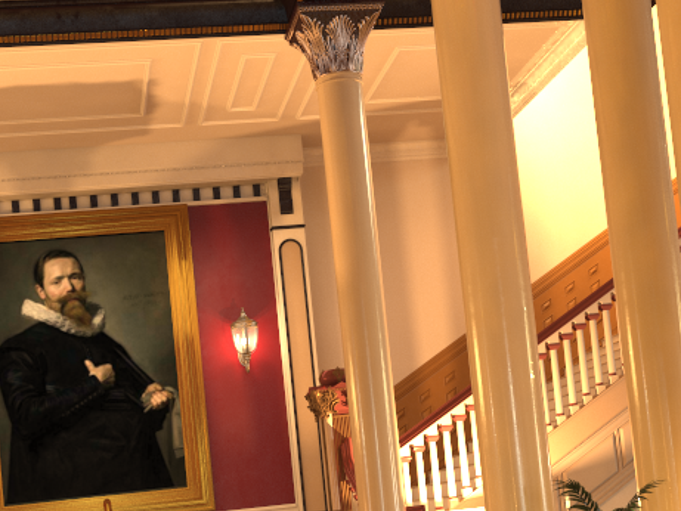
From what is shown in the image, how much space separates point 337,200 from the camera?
32.2ft

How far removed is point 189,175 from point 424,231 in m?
2.90

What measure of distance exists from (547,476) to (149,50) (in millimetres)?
6621

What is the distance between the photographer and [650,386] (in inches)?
258

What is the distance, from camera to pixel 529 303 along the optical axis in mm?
6530

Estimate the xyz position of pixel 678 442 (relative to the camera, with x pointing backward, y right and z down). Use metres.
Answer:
(-6.47, 1.73, 0.95)

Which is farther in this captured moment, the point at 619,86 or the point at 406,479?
the point at 406,479

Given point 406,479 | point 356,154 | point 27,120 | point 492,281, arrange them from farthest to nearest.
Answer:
point 27,120, point 406,479, point 356,154, point 492,281

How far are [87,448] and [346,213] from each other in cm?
545

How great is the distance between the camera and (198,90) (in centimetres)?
1281

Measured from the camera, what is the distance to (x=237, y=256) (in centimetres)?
1458

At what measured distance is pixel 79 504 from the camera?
13.6 metres

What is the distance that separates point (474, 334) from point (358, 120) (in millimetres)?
3757

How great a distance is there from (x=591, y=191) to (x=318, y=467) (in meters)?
4.77

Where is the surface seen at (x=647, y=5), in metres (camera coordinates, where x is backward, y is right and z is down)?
(-6.97, 1.59, -1.28)

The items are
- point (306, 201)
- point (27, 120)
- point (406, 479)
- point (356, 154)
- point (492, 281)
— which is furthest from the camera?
point (306, 201)

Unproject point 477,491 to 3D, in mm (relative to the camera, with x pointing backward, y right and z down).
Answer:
(-10811, 1213, 2007)

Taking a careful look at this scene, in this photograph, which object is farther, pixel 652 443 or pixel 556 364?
pixel 556 364

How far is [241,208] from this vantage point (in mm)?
14707

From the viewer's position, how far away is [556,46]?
12.8 m

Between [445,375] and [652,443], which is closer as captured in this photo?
[652,443]

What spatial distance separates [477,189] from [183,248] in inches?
324

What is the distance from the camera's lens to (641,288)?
6.64m
